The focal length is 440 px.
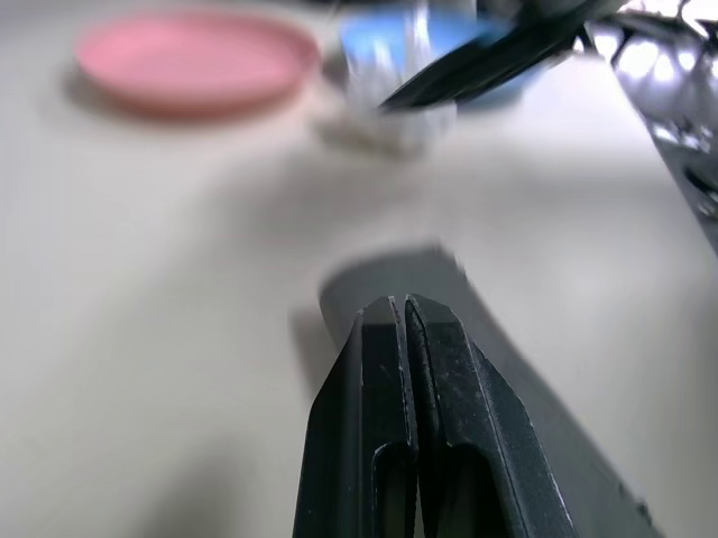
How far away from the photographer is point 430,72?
19.1 centimetres

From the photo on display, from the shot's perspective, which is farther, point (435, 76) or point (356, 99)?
point (356, 99)

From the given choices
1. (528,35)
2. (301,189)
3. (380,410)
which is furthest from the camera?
(301,189)

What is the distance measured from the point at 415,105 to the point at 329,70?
25.5 cm

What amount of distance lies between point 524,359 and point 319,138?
21.6cm

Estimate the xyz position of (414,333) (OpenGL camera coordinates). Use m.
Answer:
(0.009, -0.011, -0.077)

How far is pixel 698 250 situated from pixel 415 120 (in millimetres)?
187

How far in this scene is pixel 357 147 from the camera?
1.041 ft

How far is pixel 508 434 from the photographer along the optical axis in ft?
0.198

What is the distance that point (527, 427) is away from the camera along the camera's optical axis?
0.062 meters

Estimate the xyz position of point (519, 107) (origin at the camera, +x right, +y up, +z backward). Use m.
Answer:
(0.142, 0.146, -0.391)

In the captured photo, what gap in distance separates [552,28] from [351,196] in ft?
0.442

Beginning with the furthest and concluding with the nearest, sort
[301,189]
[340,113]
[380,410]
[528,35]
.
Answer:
1. [340,113]
2. [301,189]
3. [528,35]
4. [380,410]

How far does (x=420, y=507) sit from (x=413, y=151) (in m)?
0.280

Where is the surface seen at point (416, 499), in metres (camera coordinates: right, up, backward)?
(0.008, -0.033, -0.063)

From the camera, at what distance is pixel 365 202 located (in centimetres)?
26.7

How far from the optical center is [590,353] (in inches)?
7.58

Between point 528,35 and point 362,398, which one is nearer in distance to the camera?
point 362,398

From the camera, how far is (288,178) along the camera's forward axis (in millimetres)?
281

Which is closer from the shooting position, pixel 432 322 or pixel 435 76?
pixel 432 322

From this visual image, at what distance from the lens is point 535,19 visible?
0.180 metres

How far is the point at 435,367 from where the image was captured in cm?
6.8

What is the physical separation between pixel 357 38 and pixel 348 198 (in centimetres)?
26.7
